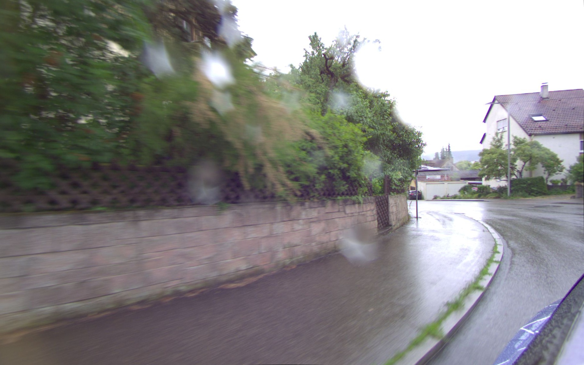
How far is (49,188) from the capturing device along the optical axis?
322 cm

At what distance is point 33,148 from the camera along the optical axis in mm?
3219

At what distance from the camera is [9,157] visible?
290 cm

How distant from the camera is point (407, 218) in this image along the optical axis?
11276mm

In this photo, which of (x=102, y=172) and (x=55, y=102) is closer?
(x=55, y=102)

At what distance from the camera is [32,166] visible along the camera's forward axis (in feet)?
9.58

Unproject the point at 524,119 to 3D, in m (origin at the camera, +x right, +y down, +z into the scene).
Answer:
(22.85, -5.55, 29.18)

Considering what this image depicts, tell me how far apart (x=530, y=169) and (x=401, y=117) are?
25.9 meters

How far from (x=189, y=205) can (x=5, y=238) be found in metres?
1.78

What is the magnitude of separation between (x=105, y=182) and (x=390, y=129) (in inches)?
354

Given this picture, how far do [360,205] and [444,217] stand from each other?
7.18 m

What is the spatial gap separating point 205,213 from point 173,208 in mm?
443

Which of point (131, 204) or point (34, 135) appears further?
point (131, 204)

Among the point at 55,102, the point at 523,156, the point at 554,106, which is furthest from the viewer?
the point at 554,106

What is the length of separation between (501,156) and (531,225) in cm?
1983

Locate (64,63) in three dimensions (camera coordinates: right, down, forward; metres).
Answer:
(-1.96, -0.98, 2.66)

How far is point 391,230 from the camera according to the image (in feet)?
28.5

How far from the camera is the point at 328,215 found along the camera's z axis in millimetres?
6089

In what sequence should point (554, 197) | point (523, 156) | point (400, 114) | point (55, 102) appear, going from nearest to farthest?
point (55, 102), point (400, 114), point (554, 197), point (523, 156)

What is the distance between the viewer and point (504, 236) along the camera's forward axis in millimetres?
8580

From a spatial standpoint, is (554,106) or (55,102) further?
(554,106)

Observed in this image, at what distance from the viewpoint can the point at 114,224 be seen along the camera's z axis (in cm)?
336

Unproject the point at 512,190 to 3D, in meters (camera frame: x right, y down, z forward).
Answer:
(19.22, 0.93, 25.93)
